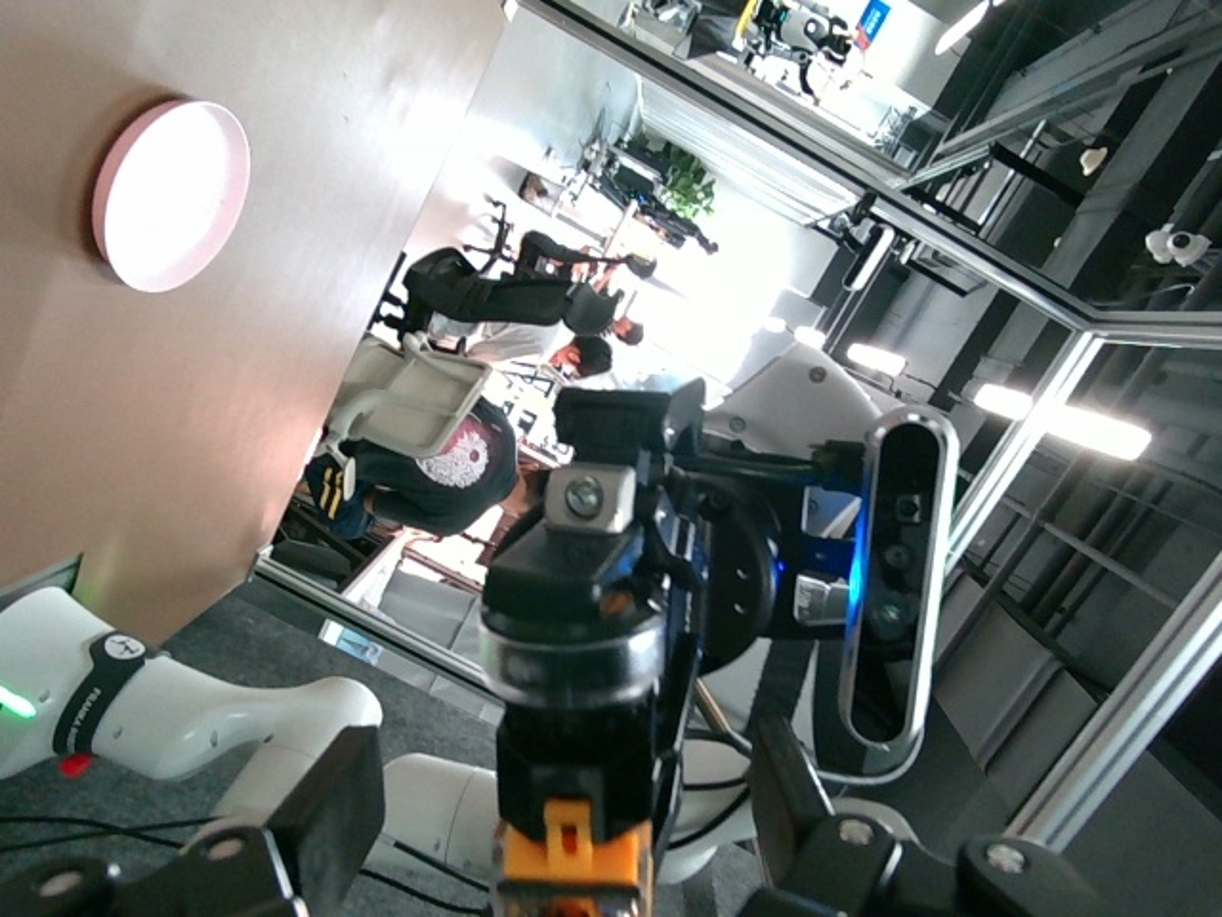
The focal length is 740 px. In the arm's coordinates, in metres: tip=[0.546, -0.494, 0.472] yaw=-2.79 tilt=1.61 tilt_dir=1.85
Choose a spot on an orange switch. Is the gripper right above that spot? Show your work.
Orange switch: pixel (569, 862)
Spot straight below the gripper: (571, 746)
Gap right in the image ≈ -0.004 m
Gap up in the image ≈ 0.031 m (measured in the arm's xy plane; from this camera angle, the point appears below the landing spot)
Image right, in the arm's axes = (cos(yaw), sin(yaw)) = (cos(-2.79), sin(-2.79)) = (-0.939, -0.344)
Image up, in the arm's axes = (-sin(yaw), cos(yaw)) = (0.344, -0.939)
Move = gap right * image right + gap up * image up = -0.004 * (-0.939, -0.344) + 0.031 * (0.344, -0.939) = (0.014, -0.028) m
Goal = tip + move = (0.546, -0.494) + (0.014, -0.028) = (0.560, -0.522) m
Distance to move = sqrt(0.014^2 + (-0.028)^2) = 0.031 m
Lined up (within 0.02 m)? 0.031 >= 0.02, so no
